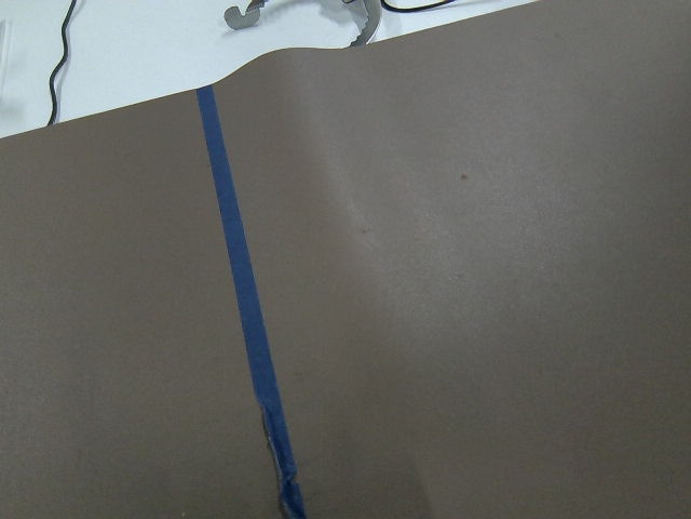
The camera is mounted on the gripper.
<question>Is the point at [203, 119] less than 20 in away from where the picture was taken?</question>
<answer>yes</answer>
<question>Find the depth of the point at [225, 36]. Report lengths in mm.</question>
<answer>Close to 496 mm.</answer>
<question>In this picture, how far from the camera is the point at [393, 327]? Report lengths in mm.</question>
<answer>The depth is 225 mm.</answer>
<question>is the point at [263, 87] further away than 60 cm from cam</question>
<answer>no</answer>
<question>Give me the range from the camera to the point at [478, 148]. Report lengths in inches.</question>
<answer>About 10.6 in from the camera.</answer>
